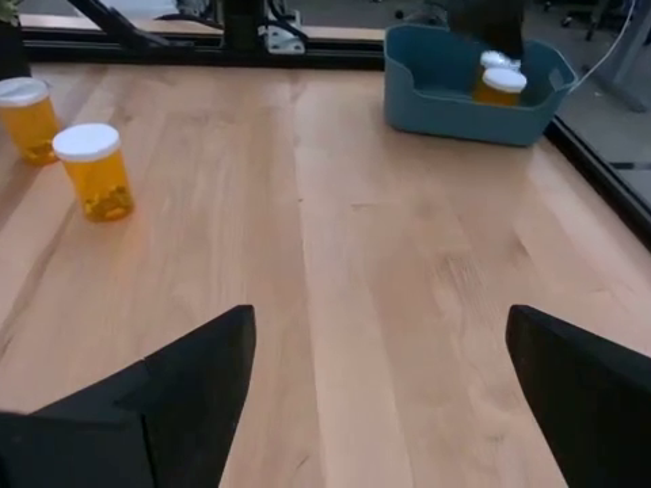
> Taking the bottle seen at (501,87) as zero, is the gripper's sideways error toward the camera's right or left?
left
> If a gripper meant to grasp the rightmost of the bottle seen at (501,87) or the pale round cap seen at (15,92) in the image slipped onto the other one, which did it end up grasping?
the pale round cap
